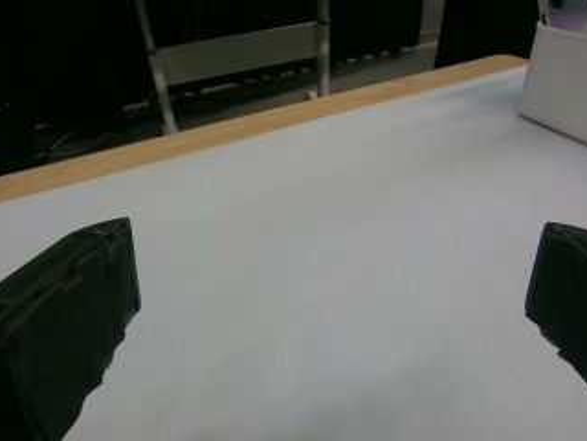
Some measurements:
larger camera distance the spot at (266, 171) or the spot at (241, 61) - The spot at (241, 61).
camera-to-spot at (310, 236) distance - 30 cm.
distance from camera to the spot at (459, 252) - 28 cm.
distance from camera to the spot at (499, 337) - 23 cm.
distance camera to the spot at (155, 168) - 39 cm.
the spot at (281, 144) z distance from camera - 41 cm.
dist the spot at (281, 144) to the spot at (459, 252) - 21 cm.
